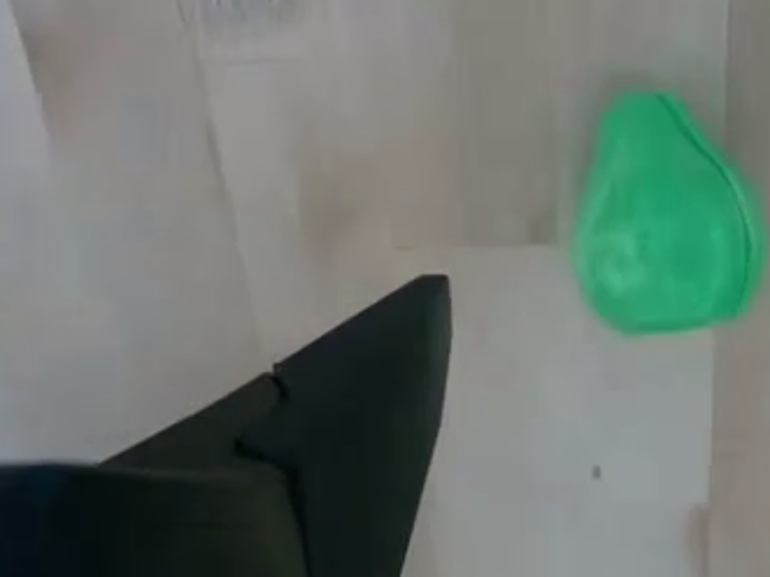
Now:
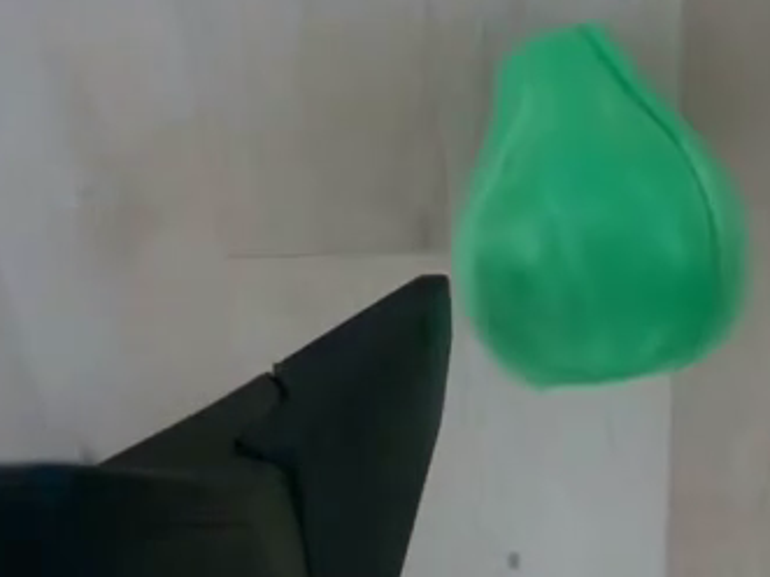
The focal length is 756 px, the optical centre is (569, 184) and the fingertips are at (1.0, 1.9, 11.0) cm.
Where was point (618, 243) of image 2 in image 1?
[686, 244]
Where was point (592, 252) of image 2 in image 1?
[669, 250]
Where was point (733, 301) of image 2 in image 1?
[760, 283]
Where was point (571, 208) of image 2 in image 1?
[655, 219]
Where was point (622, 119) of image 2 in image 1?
[687, 159]
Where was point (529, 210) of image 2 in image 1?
[627, 221]
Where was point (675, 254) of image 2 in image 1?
[723, 252]
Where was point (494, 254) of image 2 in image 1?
[603, 251]
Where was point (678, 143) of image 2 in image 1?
[724, 175]
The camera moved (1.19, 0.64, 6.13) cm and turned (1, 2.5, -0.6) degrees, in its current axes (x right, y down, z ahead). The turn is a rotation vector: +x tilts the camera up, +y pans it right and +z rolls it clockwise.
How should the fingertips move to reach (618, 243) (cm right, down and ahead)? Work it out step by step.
Match in image 1: (686, 244)
Lens distortion: small
With the camera's turn undone = (686, 244) rotated by (-1, -2.5, 0.6) degrees = (652, 258)
Shift in x = 652 - 618 = 34 px
Pixels from centre = 652 - 569 = 83 px
Depth = (focal length · move right - pixels from centre · move ahead) / shift = (756 · 1.19 - 83 · 6.13) / 34 = (899.64 - 508.79) / 34 = 390.85 / 34 = 11.5 cm
Right of the camera = (x - centre x) · depth / focal length = (618 - 569) · 11.5 / 756 = 0.7 cm
Down from the camera = (y - centre y) · depth / focal length = (243 - 184) · 11.5 / 756 = 0.9 cm
Offset = (right, down, depth) - fingertips = (0.7, 0.9, 11.5) - (1.0, 1.9, 11.0) = (-0.3, -1.0, 0.5) cm
Between the fingers? maybe
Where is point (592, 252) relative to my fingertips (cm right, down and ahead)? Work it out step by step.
Match in image 1: (669, 250)
Lens distortion: small
With the camera's turn undone = (669, 250) rotated by (-1, -2.5, 0.6) degrees = (635, 264)
Shift in x = 635 - 592 = 43 px
Pixels from centre = 635 - 569 = 66 px
Depth = (focal length · move right - pixels from centre · move ahead) / shift = (756 · 1.19 - 66 · 6.13) / 43 = (899.64 - 404.58) / 43 = 495.06 / 43 = 11.5 cm
Right of the camera = (x - centre x) · depth / focal length = (592 - 569) · 11.5 / 756 = 0.3 cm
Down from the camera = (y - centre y) · depth / focal length = (252 - 184) · 11.5 / 756 = 1.0 cm
Offset = (right, down, depth) - fingertips = (0.3, 1.0, 11.5) - (1.0, 1.9, 11.0) = (-0.7, -0.9, 0.5) cm
Between the fingers? maybe
